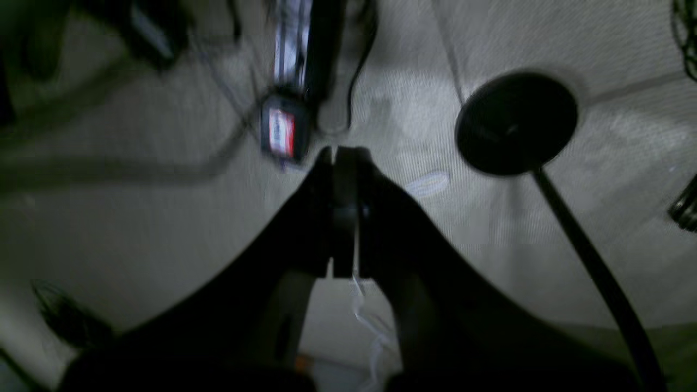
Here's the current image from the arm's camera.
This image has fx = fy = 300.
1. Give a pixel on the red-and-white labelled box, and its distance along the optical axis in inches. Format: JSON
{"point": [281, 131], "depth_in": 23}
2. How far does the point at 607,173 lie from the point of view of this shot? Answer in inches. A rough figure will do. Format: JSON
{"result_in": 25}
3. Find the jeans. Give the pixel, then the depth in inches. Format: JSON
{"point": null, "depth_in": null}
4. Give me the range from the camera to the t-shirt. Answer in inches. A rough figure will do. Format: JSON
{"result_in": null}
